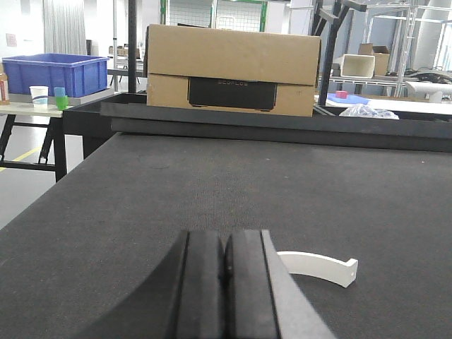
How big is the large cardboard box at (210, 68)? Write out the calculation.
True size ≈ 46.5 cm
Endpoints: (148, 64), (317, 77)
Size in the image = sqrt((317 - 148)^2 + (77 - 64)^2) = 169 px
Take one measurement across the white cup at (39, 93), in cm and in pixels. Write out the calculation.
True size ≈ 8.2 cm
Endpoints: (39, 86), (39, 107)
Size in the image = 107 - 86 = 21 px
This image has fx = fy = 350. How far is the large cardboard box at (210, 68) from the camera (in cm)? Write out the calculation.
Depth = focal length * true size / size in the image = 350 * 46.5 / 169 = 96.3 cm
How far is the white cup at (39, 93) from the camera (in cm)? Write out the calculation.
Depth = focal length * true size / size in the image = 350 * 8.2 / 21 = 136.7 cm
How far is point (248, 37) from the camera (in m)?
0.920
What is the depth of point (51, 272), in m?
0.370
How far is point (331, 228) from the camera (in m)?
0.501
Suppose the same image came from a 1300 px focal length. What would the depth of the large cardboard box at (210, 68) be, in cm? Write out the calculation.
Depth = focal length * true size / size in the image = 1300 * 46.5 / 169 = 357.7 cm
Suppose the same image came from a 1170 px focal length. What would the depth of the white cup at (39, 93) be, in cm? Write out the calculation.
Depth = focal length * true size / size in the image = 1170 * 8.2 / 21 = 456.9 cm
